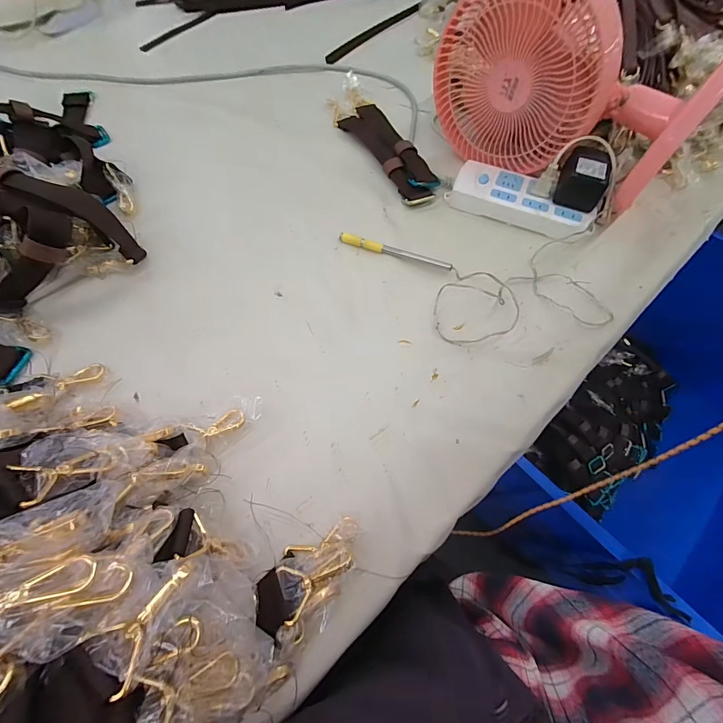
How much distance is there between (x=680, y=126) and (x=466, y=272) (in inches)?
9.62

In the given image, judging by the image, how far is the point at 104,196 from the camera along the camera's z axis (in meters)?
0.468

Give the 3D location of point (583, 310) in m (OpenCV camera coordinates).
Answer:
(0.255, -0.058, 0.408)

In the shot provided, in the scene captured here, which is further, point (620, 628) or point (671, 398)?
point (671, 398)

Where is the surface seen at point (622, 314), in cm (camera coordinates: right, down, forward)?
(30.0, -5.5, 41.0)

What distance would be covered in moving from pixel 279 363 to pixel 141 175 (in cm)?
37.3

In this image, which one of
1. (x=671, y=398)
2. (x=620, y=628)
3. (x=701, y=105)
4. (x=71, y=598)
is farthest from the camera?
(x=671, y=398)

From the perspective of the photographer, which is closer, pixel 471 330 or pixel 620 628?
pixel 620 628

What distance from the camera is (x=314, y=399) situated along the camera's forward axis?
36.9 cm

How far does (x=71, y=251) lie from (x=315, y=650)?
0.505 m

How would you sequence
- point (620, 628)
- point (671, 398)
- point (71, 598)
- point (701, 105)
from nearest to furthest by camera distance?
point (71, 598) → point (620, 628) → point (701, 105) → point (671, 398)

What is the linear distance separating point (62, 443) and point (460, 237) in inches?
18.22

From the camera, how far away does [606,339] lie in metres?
0.401

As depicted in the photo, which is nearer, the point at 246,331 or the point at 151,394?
the point at 151,394

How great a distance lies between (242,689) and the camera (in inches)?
8.87

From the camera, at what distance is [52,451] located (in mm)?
248

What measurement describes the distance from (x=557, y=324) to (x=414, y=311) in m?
0.162

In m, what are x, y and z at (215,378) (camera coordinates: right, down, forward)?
(-0.156, 0.018, 0.380)

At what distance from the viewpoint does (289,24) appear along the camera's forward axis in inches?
29.16

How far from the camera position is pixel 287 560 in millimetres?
296

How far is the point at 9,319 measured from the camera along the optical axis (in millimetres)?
382

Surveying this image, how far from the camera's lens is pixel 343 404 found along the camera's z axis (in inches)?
14.39

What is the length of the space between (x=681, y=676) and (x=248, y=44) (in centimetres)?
103.9
